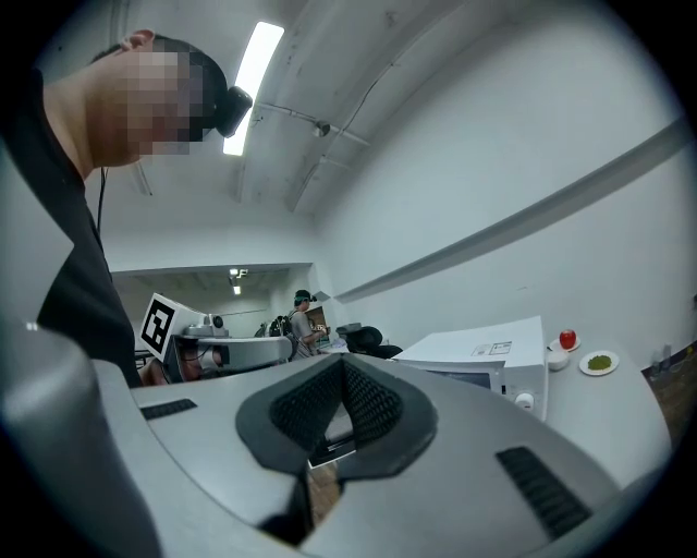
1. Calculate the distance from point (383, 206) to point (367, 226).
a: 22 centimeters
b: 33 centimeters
b
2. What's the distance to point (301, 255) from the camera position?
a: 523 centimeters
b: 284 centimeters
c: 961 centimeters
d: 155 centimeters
b
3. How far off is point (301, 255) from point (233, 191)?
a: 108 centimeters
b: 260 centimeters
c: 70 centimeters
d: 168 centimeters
d
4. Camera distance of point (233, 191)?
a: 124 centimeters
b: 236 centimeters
b
